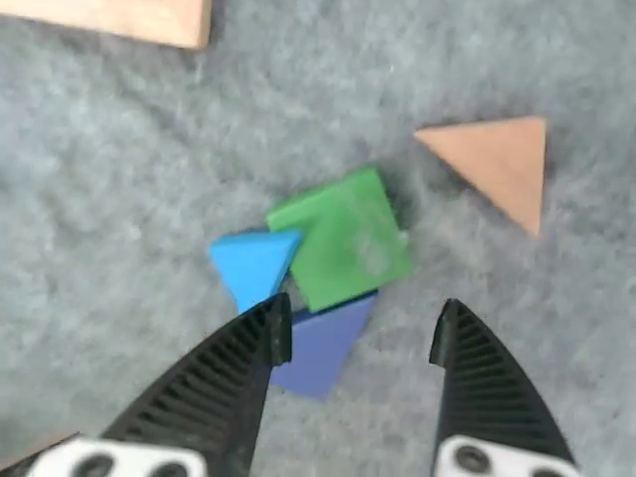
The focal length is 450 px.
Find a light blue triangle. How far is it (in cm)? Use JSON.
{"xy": [253, 262], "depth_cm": 13.7}
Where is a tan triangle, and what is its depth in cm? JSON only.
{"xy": [497, 164], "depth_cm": 12.8}
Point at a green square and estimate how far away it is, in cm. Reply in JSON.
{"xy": [348, 238], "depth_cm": 13.8}
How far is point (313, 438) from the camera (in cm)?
18.4
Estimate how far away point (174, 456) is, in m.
0.07
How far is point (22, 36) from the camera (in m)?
0.12
